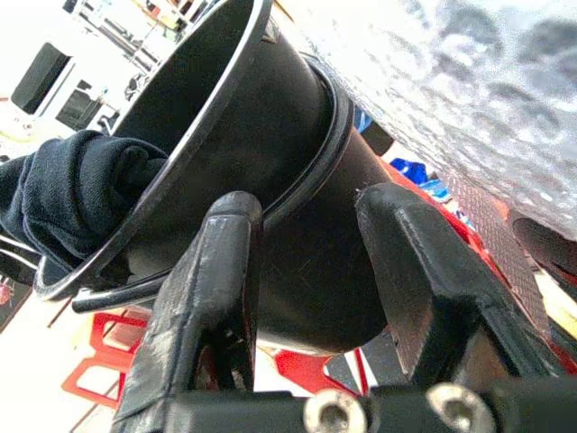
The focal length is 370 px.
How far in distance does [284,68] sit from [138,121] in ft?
0.958

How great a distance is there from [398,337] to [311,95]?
198 mm

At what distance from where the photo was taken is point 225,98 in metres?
0.183

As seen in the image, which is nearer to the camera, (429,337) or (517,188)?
(429,337)

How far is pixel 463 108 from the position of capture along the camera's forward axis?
86 mm

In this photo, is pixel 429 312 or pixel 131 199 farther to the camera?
pixel 131 199

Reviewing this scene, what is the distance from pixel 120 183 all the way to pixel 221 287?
0.502 ft

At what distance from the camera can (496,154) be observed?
9.2 cm

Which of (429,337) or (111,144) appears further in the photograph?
(111,144)

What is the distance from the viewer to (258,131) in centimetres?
20.6

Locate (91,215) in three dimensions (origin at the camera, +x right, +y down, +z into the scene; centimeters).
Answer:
(-10.0, 0.1, 18.3)

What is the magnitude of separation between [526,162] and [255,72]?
15.3cm

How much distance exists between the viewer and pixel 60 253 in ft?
0.665

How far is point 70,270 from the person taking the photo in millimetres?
219

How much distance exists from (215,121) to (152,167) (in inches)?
1.91

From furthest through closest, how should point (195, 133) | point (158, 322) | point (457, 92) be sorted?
1. point (195, 133)
2. point (457, 92)
3. point (158, 322)

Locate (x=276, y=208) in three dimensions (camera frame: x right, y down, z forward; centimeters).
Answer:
(-0.7, -0.2, 21.5)

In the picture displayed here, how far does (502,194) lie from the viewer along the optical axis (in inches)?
4.39

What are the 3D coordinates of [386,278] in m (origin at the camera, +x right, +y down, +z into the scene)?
(0.022, 0.015, 0.082)

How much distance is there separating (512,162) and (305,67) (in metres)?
0.188

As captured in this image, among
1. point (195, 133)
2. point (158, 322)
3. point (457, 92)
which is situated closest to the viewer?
point (158, 322)

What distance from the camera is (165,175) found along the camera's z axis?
0.178 meters

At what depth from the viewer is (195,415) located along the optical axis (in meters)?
0.052
